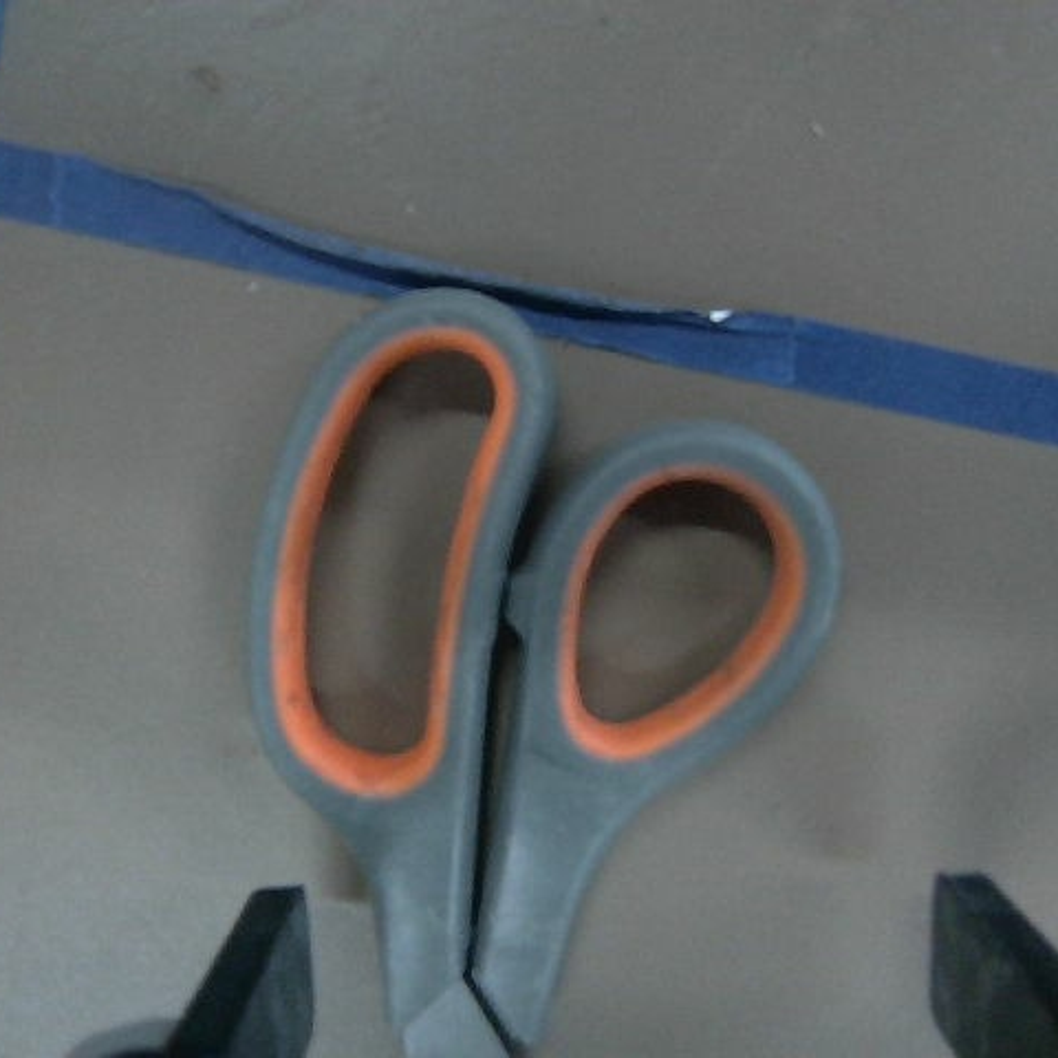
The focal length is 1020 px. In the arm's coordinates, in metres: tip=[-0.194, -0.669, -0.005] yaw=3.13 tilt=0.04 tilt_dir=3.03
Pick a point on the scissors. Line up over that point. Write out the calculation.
Scissors: pixel (534, 682)
Going straight down, the gripper lands at: (613, 900)
Gap right in the picture ≈ -0.011 m
Gap up in the picture ≈ 0.039 m
Picture right, in the arm's axes = (cos(yaw), sin(yaw)) = (cos(3.13), sin(3.13)) = (-1.000, 0.012)
Picture up, in the arm's axes = (-sin(yaw), cos(yaw)) = (-0.012, -1.000)
Move = gap right · picture right + gap up · picture up = -0.011 · (-1.000, 0.012) + 0.039 · (-0.012, -1.000) = (0.011, -0.039) m
Target = tip + move = (-0.194, -0.669) + (0.011, -0.039) = (-0.183, -0.708) m
Distance to move = √(0.011² + (-0.039)²) = 0.041 m
Lined up already (within 0.02 m)? 0.041 ≥ 0.02, so no
